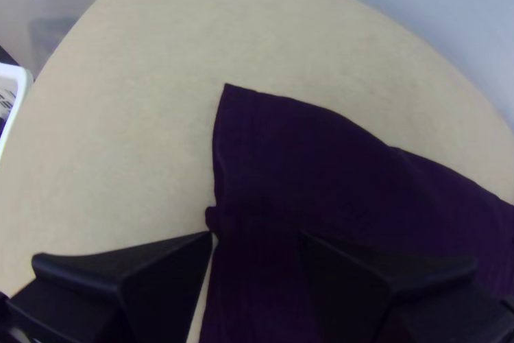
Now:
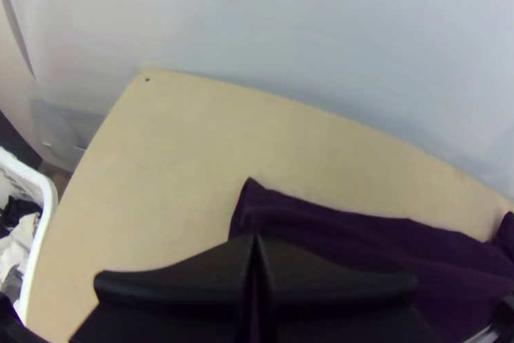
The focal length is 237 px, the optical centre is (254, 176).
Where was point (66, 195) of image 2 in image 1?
[40, 78]
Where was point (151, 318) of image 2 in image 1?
on the gripper
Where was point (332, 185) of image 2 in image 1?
[372, 71]
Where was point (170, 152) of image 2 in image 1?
[169, 15]
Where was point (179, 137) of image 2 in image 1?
[183, 2]
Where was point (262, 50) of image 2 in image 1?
out of view
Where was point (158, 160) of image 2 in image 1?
[152, 24]
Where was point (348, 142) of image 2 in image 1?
[388, 35]
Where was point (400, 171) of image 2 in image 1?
[445, 84]
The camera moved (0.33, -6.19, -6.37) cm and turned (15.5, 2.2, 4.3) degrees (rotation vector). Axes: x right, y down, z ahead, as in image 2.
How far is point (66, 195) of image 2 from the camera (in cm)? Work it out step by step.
Same point in image 1: (40, 78)
Lens distortion: too large to triangulate
Depth by eye ≈ 21.7 cm
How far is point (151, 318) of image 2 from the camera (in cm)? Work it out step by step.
Same point in image 1: it moves with the camera, so can't triangulate
Depth by eye ≈ 3.7 cm
